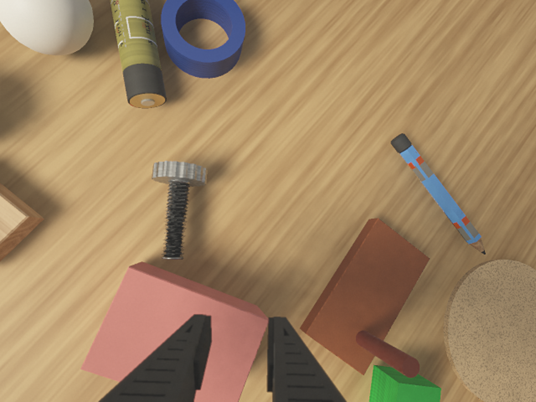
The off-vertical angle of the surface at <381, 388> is 0 degrees.
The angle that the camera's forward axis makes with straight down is 13 degrees.
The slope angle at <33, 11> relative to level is 36 degrees.
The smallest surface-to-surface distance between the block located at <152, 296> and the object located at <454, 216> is 13.5cm.
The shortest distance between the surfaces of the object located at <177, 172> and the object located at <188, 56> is 6.1cm.
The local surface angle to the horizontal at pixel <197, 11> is 90 degrees.
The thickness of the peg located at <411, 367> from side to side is 0.9cm.
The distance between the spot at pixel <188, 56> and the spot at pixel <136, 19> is 3.2cm.
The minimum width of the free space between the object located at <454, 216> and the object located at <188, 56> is 11.4cm.
